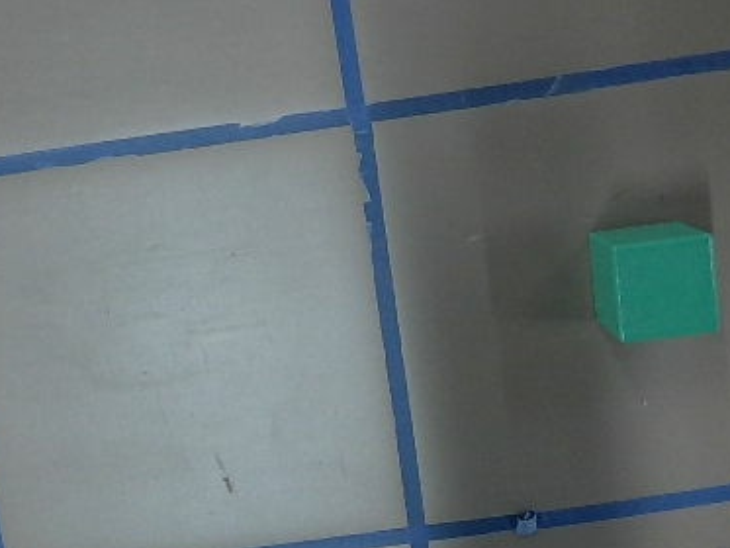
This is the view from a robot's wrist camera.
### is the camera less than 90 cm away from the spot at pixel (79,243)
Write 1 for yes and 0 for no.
1

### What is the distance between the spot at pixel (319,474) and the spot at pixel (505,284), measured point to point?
14.9 cm.

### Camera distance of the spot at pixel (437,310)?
49.5 cm.

